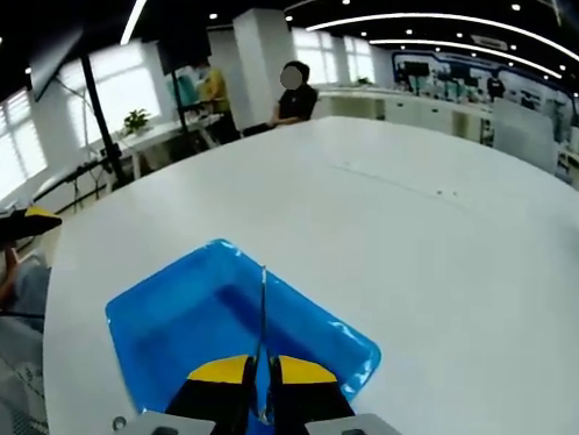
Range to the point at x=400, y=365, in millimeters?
I'd say 146 mm.
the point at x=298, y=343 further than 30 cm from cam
no
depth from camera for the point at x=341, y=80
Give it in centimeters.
I'd estimate 547.3 cm.
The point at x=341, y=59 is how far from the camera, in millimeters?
The camera is 5260 mm from the point at x=341, y=59.
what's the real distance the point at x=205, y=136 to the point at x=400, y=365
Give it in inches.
About 91.3 in.
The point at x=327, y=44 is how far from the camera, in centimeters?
488.9 cm, roughly.
